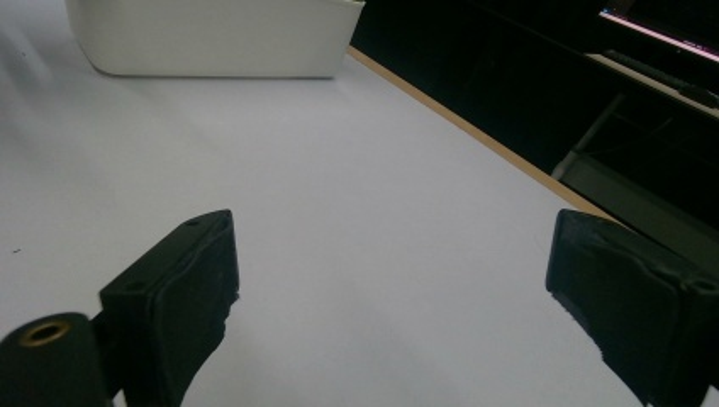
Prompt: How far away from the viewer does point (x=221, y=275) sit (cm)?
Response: ~8.5 centimeters

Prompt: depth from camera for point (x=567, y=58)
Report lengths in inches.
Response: ~40.5 inches

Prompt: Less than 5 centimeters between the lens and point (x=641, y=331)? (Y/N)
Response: N

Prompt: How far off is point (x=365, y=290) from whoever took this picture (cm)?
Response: ~22.2 centimeters

